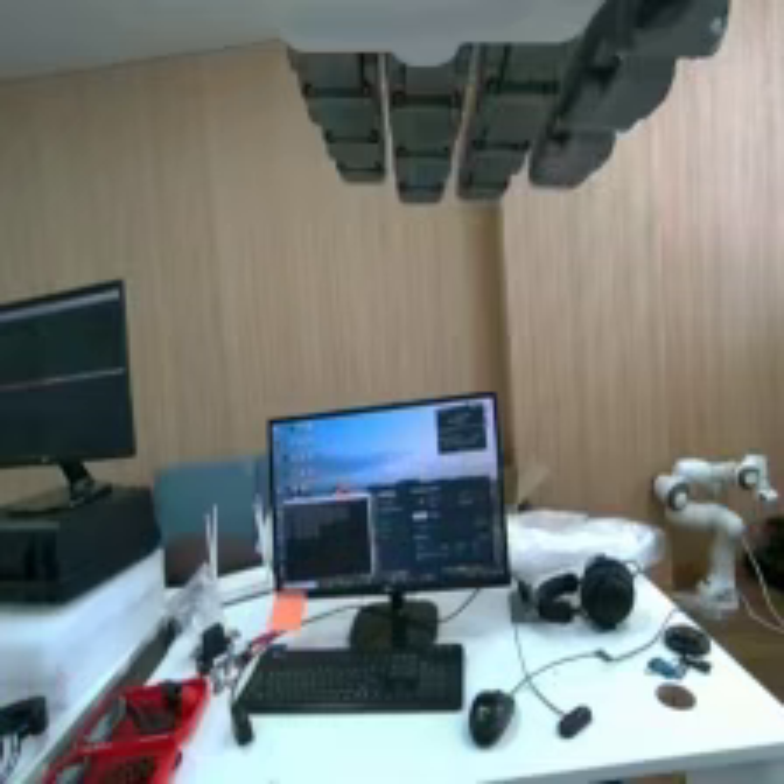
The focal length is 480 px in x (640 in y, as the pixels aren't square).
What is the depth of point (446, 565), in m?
1.073
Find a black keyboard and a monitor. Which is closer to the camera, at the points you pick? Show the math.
Black keyboard: at (428, 680), depth ≈ 91.5 cm
Monitor: at (397, 498), depth ≈ 109.8 cm
Comparison: 91.5 < 109.8
Closer: black keyboard
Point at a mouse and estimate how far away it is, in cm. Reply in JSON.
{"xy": [491, 712], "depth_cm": 79.5}
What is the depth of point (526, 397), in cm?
258.5
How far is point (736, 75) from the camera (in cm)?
263.6
